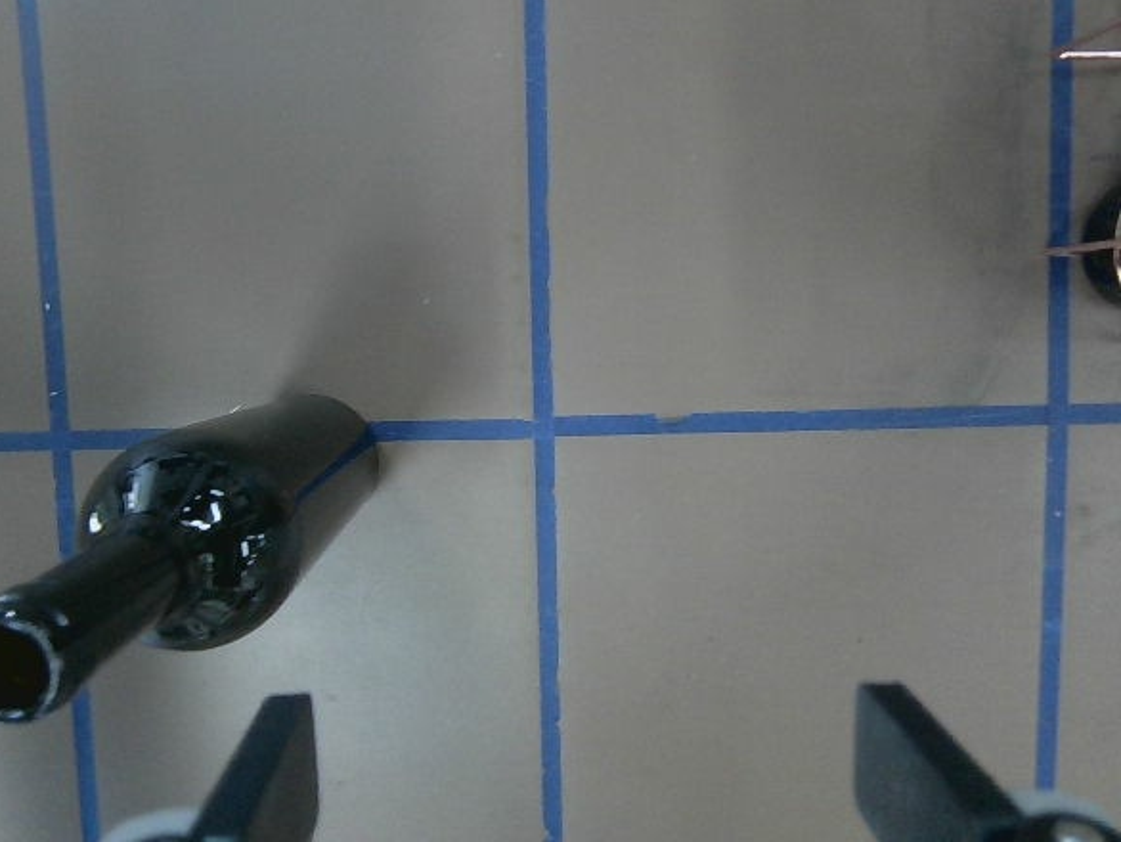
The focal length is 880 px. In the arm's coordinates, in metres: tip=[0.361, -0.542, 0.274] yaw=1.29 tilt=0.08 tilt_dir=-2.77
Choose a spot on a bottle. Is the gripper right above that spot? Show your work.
Bottle: at (209, 517)
Going straight down, the gripper lands at: (568, 487)
Offset right in the picture ≈ -0.109 m
Offset up in the picture ≈ 0.016 m, after correcting for the viewing angle (in raw pixels, the point is below the landing spot)
Picture right, in the arm's axes = (cos(yaw), sin(yaw)) = (cos(1.29), sin(1.29)) = (0.277, 0.961)
Picture up, in the arm's axes = (-sin(yaw), cos(yaw)) = (-0.961, 0.277)
Move = offset right × picture right + offset up × picture up = -0.109 × (0.277, 0.961) + 0.016 × (-0.961, 0.277) = (-0.046, -0.100) m
New position = tip + move = (0.361, -0.542) + (-0.046, -0.100) = (0.315, -0.642) m
Distance to move = √((-0.046)² + (-0.100)²) = 0.110 m
Lined up (within 0.02 m)? 0.110 ≥ 0.02, so no
